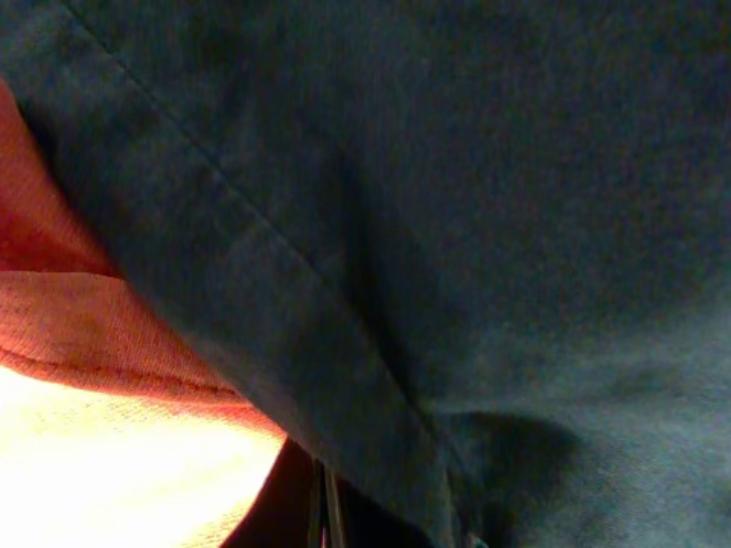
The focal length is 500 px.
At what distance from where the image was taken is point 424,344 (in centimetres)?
6.8

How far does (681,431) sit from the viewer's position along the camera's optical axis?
2.58 inches

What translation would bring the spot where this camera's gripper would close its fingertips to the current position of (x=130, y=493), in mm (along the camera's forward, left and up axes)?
(6, 41, -13)

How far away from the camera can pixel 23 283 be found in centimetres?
7.2

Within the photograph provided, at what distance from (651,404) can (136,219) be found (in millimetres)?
73

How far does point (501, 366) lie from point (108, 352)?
6.0 centimetres

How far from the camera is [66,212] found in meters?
0.07

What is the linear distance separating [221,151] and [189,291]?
0.02 metres

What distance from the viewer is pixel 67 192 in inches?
2.85

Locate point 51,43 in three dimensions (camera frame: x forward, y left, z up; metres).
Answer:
(0.067, 0.046, 0.034)

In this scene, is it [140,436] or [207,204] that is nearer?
[207,204]

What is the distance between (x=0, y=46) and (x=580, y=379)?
0.312 feet

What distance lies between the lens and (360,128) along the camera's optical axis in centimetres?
6.2

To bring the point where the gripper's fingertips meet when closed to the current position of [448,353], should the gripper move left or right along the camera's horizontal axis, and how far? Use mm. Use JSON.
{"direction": "right", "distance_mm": 20}

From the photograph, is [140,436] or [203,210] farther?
[140,436]

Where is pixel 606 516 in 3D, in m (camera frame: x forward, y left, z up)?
(0.072, -0.034, -0.034)

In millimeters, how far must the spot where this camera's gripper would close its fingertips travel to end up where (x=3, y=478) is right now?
69

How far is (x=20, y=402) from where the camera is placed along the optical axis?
0.09m

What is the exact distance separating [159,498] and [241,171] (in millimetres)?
76

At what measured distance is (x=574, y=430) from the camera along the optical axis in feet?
0.23

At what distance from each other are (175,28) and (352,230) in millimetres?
36

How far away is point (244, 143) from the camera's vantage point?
0.219 feet

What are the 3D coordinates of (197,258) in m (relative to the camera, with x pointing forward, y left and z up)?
(0.069, 0.024, 0.002)

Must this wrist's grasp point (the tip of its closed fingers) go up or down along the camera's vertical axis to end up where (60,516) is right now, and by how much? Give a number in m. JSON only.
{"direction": "down", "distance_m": 0.021}
